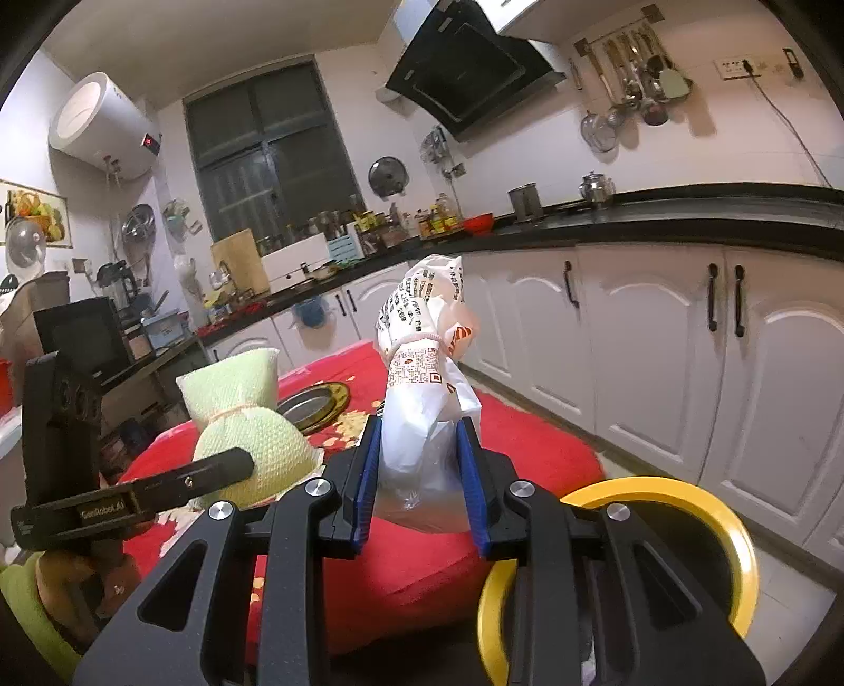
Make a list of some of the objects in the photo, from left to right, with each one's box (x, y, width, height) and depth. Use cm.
- wooden cutting board: [211, 228, 59, 68], 191.4 cm
- round metal tray: [277, 386, 59, 45], 59.2 cm
- hanging kitchen utensil: [368, 157, 41, 43], 214.9 cm
- red bowl: [463, 213, 31, 22], 122.0 cm
- metal pot: [509, 183, 35, 40], 119.0 cm
- metal kettle: [579, 170, 36, 38], 94.0 cm
- hanging kitchen utensil: [580, 110, 37, 43], 88.4 cm
- hanging kitchen utensil: [605, 46, 24, 83], 77.1 cm

